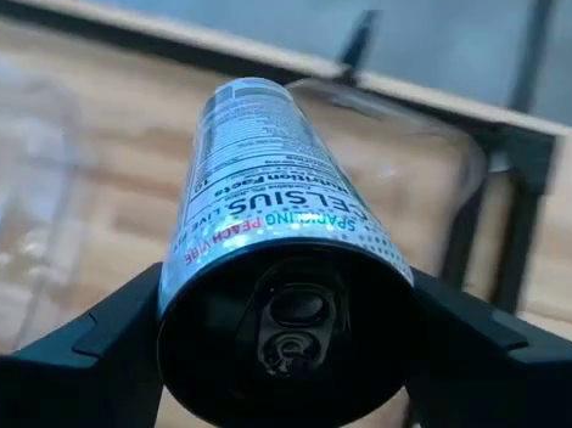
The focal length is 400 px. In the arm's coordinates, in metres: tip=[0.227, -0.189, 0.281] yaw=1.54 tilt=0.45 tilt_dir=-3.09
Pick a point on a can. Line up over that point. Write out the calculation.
Can: pixel (287, 311)
Going straight down, the gripper lands at: (279, 275)
Error right in the picture ≈ -0.001 m
Error up in the picture ≈ -0.005 m
Picture right, in the arm's axes = (cos(yaw), sin(yaw)) = (cos(1.54), sin(1.54)) = (0.031, 1.000)
Picture up, in the arm's axes = (-sin(yaw), cos(yaw)) = (-1.000, 0.031)
Move = error right · picture right + error up · picture up = -0.001 · (0.031, 1.000) + (-0.005) · (-1.000, 0.031) = (0.005, -0.001) m
Target = tip + move = (0.227, -0.189) + (0.005, -0.001) = (0.232, -0.190) m
Length of the move = √(0.005² + (-0.001)²) = 0.005 m
Lined up before the move (within 0.02 m)? 0.005 < 0.02, so yes
